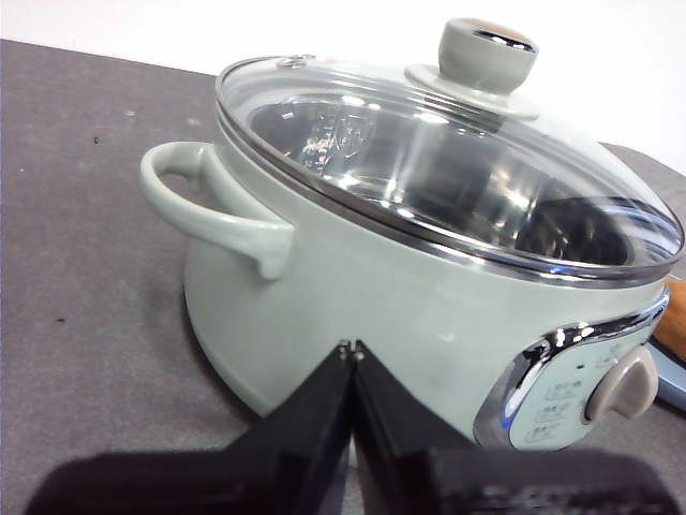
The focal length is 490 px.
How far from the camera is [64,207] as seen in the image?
13.86 inches

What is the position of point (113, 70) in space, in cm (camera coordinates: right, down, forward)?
(-29.4, -23.2, 60.5)

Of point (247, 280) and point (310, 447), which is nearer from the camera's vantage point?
point (310, 447)

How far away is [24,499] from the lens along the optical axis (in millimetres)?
193

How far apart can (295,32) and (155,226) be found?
1.544 feet

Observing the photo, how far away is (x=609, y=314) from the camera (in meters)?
0.191

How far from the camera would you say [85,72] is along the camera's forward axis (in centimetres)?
57.7

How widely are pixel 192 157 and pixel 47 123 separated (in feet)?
1.053

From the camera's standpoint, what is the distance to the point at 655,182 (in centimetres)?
88.3

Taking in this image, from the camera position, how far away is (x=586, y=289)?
0.180 meters

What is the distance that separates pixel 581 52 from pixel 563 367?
33.48 inches

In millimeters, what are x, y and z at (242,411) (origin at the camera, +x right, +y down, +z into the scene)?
(-56, 79, 253)

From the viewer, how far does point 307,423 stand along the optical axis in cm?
8.7

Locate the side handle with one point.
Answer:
[209,209]

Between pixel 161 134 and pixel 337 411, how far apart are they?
18.20 inches

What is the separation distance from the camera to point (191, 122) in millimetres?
538

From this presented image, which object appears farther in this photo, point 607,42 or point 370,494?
point 607,42
